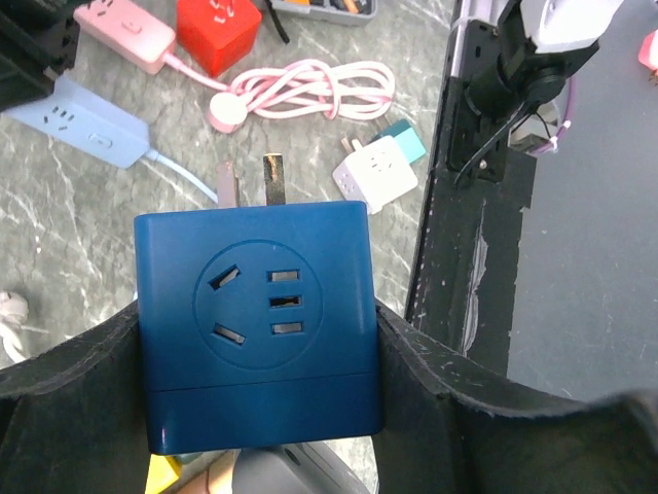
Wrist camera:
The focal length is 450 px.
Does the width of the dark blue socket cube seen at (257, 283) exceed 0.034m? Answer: Yes
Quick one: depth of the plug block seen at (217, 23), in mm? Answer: 415mm
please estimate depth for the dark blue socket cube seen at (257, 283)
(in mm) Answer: 107mm
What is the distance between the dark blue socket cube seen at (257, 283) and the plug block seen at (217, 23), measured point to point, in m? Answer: 0.383m
